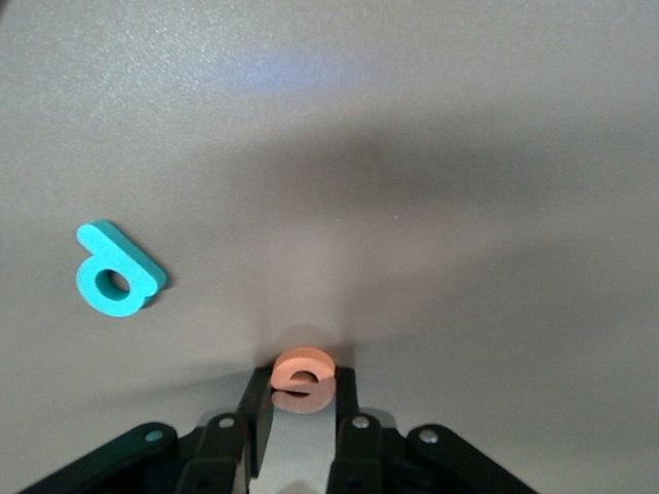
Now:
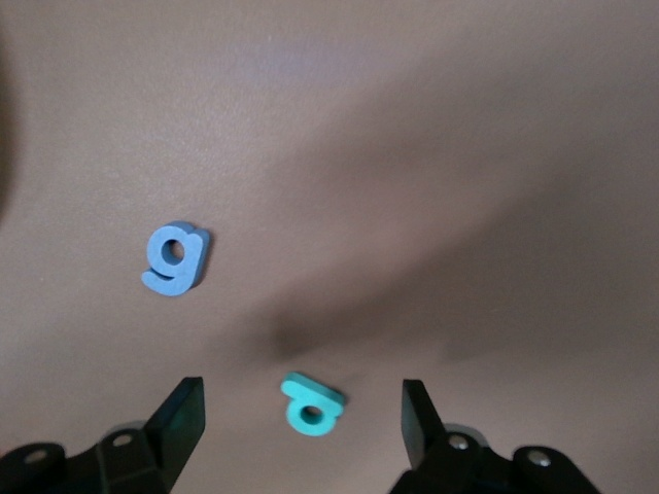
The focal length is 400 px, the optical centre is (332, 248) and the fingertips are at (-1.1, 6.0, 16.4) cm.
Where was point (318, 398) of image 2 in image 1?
[128, 264]
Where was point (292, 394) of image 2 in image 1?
[92, 247]
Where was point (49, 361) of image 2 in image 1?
out of view
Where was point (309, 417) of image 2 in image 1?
[109, 286]
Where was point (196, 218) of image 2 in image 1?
out of view
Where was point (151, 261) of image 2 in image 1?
out of view
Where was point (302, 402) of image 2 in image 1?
[103, 263]
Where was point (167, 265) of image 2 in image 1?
out of view
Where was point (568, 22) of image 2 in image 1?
out of view
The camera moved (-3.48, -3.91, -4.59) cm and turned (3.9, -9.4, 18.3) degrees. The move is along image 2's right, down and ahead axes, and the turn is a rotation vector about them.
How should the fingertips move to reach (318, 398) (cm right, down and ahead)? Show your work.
Match in image 1: (128, 264)
Lens distortion: small
Without the rotation = (128, 264) rotated by (-3.9, 9.4, -18.3) degrees = (221, 339)
Shift in x = 221 - 318 = -97 px
Pixels from centre = 221 - 332 = -111 px
Depth = (focal length * move right - pixels from centre * move ahead) / shift = (400 * (-3.48) - (-111) * (-4.59)) / (-97) = (-1392 - 509.49) / (-97) = -1901.49 / (-97) = 19.6 cm
Right of the camera = (x - centre x) * depth / focal length = (318 - 332) * 19.6 / 400 = -0.7 cm
Down from the camera = (y - centre y) * depth / focal length = (398 - 248) * 19.6 / 400 = 7.3 cm
From the fingertips = (right, down, depth) - fingertips = (-0.7, 7.3, 19.6) - (-1.1, 6.0, 16.4) = (0.4, 1.3, 3.2) cm
Is that point where the fingertips would close? no
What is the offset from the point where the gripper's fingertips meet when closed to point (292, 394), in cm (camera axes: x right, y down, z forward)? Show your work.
Match in image 1: (92, 247)
Lens distortion: small
Without the rotation = (92, 247) rotated by (-3.9, 9.4, -18.3) degrees = (186, 333)
Shift in x = 186 - 292 = -106 px
Pixels from centre = 186 - 332 = -146 px
Depth = (focal length * move right - pixels from centre * move ahead) / shift = (400 * (-3.48) - (-146) * (-4.59)) / (-106) = (-1392 - 670.14) / (-106) = -2062.14 / (-106) = 19.5 cm
Right of the camera = (x - centre x) * depth / focal length = (292 - 332) * 19.5 / 400 = -1.9 cm
Down from the camera = (y - centre y) * depth / focal length = (394 - 248) * 19.5 / 400 = 7.1 cm
From the fingertips = (right, down, depth) - fingertips = (-1.9, 7.1, 19.5) - (-1.1, 6.0, 16.4) = (-0.8, 1.1, 3.1) cm
Is that point where the fingertips would close? no
